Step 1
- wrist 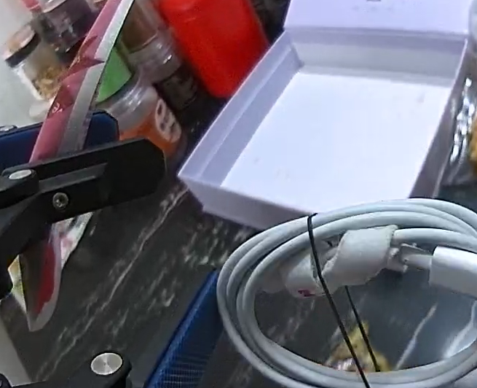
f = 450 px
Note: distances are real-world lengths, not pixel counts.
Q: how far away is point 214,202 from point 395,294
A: 19.0 cm
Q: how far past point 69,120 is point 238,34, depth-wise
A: 37.0 cm
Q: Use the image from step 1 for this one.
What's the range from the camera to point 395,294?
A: 32.5 cm
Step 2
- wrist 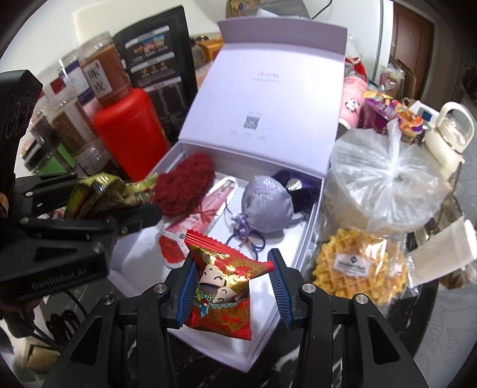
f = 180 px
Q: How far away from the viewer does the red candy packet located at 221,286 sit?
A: 8.0 cm
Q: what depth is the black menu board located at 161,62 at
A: 22.0 cm
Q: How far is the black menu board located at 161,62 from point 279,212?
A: 29.8 cm
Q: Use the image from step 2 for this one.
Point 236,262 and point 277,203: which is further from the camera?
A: point 277,203
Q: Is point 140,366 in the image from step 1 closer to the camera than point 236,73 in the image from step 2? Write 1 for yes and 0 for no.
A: 1
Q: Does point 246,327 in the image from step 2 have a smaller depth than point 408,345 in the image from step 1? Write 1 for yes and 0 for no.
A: 1
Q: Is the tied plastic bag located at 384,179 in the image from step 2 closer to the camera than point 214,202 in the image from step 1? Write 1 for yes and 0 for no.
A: 1
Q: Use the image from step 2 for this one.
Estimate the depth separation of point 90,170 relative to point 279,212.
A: 4.0 cm
